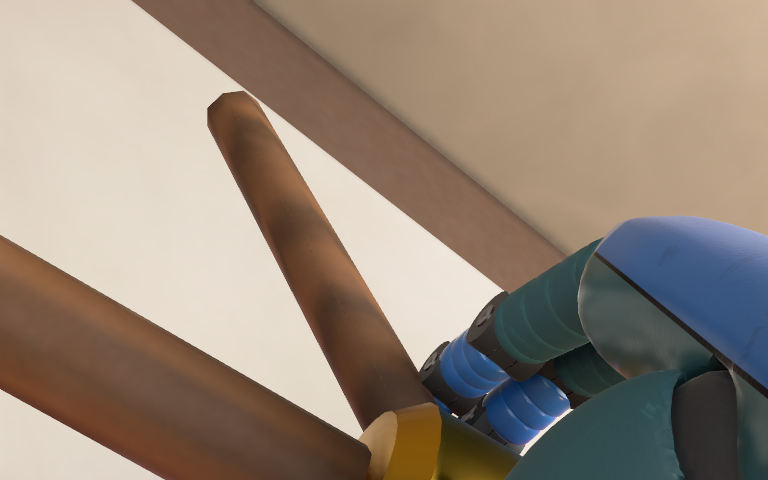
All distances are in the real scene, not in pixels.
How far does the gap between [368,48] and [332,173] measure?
147.5 centimetres

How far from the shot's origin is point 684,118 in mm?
1861

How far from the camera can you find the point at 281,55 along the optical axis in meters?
1.901

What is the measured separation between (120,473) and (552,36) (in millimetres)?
1698

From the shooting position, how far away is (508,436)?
18.5 centimetres

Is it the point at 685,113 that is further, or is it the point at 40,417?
the point at 685,113

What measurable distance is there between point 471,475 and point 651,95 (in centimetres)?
187.9

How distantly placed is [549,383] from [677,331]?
90 mm

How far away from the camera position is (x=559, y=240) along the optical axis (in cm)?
218.0

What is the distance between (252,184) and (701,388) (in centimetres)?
17.0

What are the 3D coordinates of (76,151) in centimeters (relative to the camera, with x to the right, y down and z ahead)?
(-18.4, -5.3, 43.2)

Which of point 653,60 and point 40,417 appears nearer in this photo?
point 40,417

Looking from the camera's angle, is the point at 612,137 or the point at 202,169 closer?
the point at 202,169

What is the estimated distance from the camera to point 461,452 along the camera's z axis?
14.4 centimetres

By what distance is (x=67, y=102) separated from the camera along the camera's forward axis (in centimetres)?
44.9

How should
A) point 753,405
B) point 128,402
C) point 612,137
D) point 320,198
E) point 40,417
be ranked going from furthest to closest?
point 612,137
point 320,198
point 40,417
point 128,402
point 753,405

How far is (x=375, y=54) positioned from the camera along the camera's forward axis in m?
1.972

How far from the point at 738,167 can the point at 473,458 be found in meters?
1.996

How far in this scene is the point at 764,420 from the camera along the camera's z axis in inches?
2.72

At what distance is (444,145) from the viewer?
2.086 m

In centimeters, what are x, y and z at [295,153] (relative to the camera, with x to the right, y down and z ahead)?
(-6.8, -6.6, 55.5)

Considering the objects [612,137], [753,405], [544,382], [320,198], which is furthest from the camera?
[612,137]

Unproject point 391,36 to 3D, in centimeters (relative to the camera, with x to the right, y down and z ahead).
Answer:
(2.0, -54.4, 193.0)
